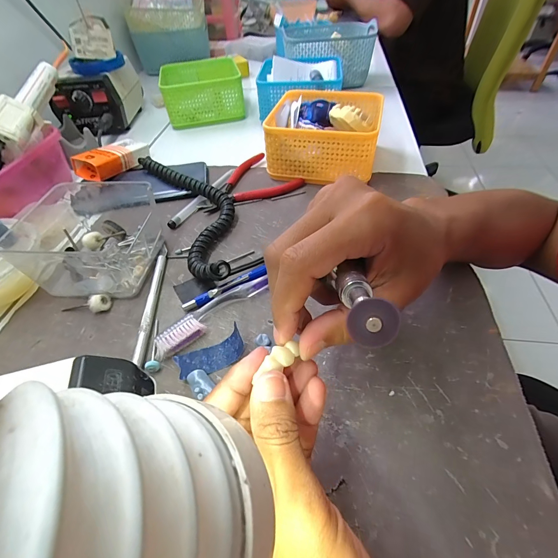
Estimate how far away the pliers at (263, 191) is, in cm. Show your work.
Edges: (224, 190), (304, 182)
Real size parallel to the image plane ≈ 9.8 cm
Size in pixels = √((304 - 224)² + (190 - 182)²) = 80 px
Focal length ≈ 310 px
Depth = focal length × real size / size in pixels = 310 × 9.8 / 80 = 38.0 cm
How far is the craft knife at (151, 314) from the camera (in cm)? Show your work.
Edges: (165, 245), (137, 365)
Real size parallel to the image plane ≈ 10.7 cm
Size in pixels = √((165 - 137)² + (365 - 245)²) = 123 px
Depth = focal length × real size / size in pixels = 310 × 10.7 / 123 = 27.0 cm
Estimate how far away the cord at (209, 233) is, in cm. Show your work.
Edges: (149, 156), (206, 281)
Real size parallel to the image plane ≈ 15.0 cm
Size in pixels = √((206 - 149)² + (281 - 156)²) = 137 px
Depth = focal length × real size / size in pixels = 310 × 15.0 / 137 = 33.9 cm
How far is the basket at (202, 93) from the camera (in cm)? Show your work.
Edges: (162, 97), (242, 86)
Real size parallel to the image plane ≈ 14.1 cm
Size in pixels = √((242 - 162)² + (97 - 86)²) = 81 px
Depth = focal length × real size / size in pixels = 310 × 14.1 / 81 = 54.0 cm
